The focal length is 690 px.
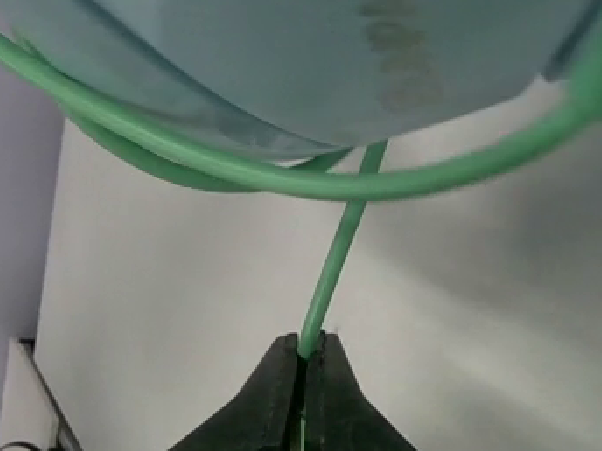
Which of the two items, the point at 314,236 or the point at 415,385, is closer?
the point at 415,385

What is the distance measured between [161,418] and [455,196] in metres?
0.242

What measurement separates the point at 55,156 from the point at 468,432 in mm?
577

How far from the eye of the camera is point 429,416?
207mm

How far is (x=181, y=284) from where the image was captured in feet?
1.221

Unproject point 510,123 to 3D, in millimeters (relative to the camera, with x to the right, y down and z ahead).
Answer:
(58, -28, 190)

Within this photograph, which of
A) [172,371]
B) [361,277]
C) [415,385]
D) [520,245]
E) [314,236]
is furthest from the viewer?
[172,371]

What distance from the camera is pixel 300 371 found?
120mm

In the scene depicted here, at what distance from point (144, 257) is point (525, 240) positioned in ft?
0.934

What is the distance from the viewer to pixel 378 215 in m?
0.236

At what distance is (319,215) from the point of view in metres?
0.266

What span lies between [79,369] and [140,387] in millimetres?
127

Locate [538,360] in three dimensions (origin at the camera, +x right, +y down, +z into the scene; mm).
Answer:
(61, 35, 175)

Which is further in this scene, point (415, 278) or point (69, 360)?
point (69, 360)

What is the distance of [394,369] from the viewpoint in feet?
0.728

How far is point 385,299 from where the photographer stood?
228 mm

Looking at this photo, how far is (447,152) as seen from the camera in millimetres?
210

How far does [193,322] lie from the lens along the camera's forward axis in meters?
0.355

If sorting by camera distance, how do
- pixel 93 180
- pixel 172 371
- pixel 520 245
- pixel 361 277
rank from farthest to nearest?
pixel 93 180 → pixel 172 371 → pixel 361 277 → pixel 520 245

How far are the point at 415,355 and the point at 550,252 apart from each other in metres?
0.059

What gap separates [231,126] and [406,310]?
14.3 centimetres

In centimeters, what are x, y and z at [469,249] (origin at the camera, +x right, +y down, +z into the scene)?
(4.9, 0.7, 19.9)

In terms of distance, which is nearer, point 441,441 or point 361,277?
point 441,441
